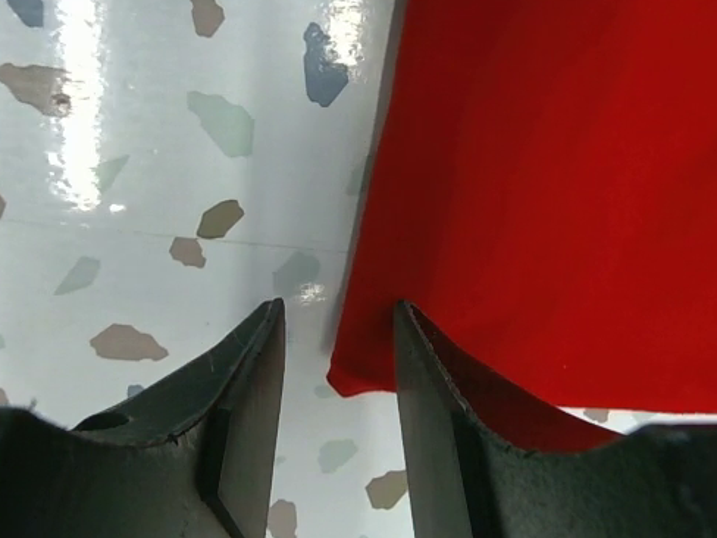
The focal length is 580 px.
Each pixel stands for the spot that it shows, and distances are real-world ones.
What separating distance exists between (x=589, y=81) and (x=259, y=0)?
87 mm

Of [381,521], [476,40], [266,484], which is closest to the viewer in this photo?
[266,484]

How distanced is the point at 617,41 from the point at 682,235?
0.206 feet

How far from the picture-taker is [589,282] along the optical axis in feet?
0.569

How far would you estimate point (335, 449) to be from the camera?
0.629 ft

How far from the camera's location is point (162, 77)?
0.448 feet

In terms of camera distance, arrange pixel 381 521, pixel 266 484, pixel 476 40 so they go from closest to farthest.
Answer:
pixel 266 484, pixel 476 40, pixel 381 521

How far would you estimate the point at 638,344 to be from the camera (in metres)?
0.186

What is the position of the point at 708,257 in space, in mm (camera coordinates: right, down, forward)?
(107, -3, 178)

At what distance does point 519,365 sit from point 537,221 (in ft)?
0.153

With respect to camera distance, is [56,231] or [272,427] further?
[56,231]

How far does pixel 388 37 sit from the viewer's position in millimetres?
142

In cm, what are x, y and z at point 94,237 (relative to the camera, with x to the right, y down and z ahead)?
(-7.0, -0.8, 15.0)

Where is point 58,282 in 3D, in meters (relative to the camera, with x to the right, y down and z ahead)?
(-0.081, 0.004, 0.153)

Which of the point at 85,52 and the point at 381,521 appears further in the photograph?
the point at 381,521

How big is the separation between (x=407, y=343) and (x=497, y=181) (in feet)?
0.184

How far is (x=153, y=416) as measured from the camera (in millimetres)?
77

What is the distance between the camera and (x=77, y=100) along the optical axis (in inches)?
5.33

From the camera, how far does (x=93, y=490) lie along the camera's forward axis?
0.045 metres

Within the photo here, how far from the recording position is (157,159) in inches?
5.68

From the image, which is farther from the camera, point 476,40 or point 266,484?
point 476,40

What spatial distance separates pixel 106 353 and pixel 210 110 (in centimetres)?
7.6
